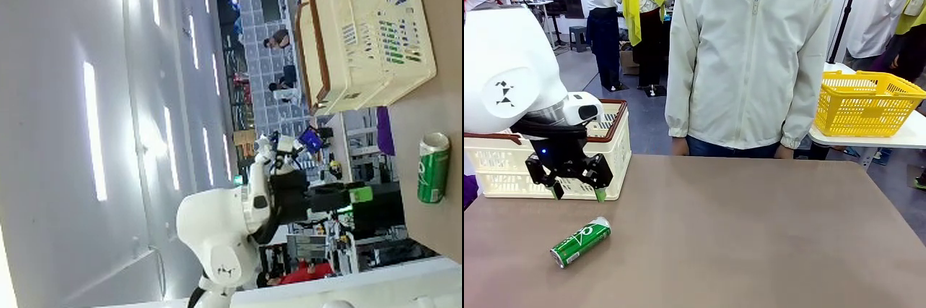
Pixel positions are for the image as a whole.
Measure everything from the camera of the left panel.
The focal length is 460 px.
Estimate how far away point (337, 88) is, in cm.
79.8
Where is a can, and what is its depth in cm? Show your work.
Location: (434, 170)
Edge pixels: (431, 204), (435, 133)
Span in the image = sqrt((435 - 431)^2 + (204 - 133)^2) = 71 px
Physical span: about 13.3 cm
Distance = focal length * physical span / span in the image = 460 * 13.3 / 71 = 86.2 cm
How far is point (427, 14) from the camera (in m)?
0.771
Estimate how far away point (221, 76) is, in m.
5.686
